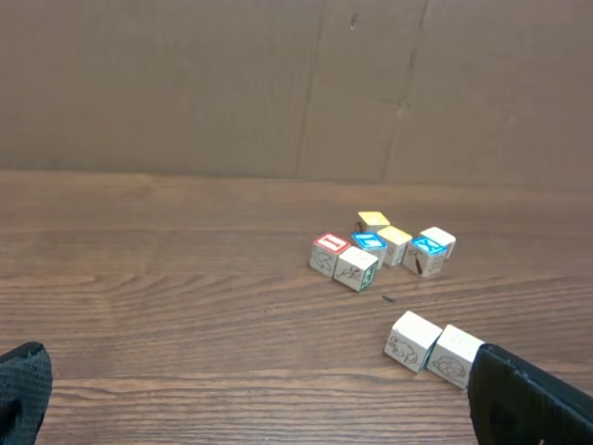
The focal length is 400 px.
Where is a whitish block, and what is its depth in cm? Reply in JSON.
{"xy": [415, 333], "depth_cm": 31.4}
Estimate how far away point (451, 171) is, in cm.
66.4
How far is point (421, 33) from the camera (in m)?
0.555
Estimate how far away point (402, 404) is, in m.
0.289
